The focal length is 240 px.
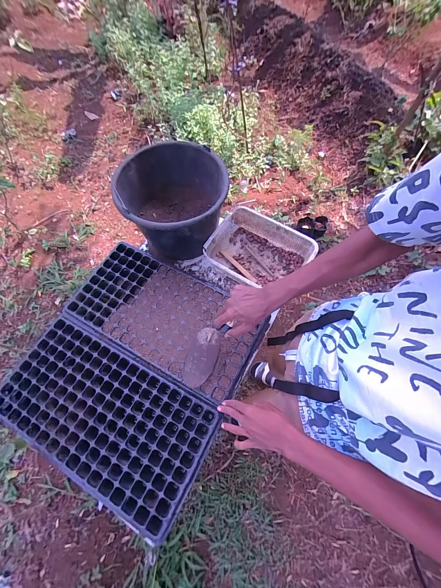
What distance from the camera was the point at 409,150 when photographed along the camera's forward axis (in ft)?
5.748

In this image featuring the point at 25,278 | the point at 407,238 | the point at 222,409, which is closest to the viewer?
the point at 407,238

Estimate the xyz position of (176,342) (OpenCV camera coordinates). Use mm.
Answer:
(-117, 129, 641)

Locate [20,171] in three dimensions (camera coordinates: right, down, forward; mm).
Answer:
(-1620, -992, 1961)

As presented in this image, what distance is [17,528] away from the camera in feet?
3.667

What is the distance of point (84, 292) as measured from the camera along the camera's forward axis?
0.715m

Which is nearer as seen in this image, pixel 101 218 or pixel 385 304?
pixel 385 304

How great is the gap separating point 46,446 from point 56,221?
5.559 feet

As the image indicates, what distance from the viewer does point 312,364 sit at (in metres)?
0.443

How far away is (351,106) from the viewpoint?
6.515 feet

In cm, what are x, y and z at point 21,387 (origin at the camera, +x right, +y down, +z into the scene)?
(-50.2, 23.5, 61.1)

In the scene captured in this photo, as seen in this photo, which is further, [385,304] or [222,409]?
[222,409]

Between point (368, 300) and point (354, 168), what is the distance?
6.507 feet

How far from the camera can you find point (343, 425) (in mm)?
393

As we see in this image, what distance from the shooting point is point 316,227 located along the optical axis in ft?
4.718

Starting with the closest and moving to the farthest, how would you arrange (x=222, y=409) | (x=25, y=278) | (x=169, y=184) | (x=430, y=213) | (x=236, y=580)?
(x=430, y=213), (x=222, y=409), (x=169, y=184), (x=236, y=580), (x=25, y=278)

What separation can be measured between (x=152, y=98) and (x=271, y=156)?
46.07 inches

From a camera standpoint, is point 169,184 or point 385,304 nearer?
point 385,304

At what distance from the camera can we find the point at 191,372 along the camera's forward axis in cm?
55.3

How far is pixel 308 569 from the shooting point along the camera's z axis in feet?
3.414

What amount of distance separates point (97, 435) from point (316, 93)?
286.1cm

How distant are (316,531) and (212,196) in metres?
1.494

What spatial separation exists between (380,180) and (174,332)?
1.989 meters
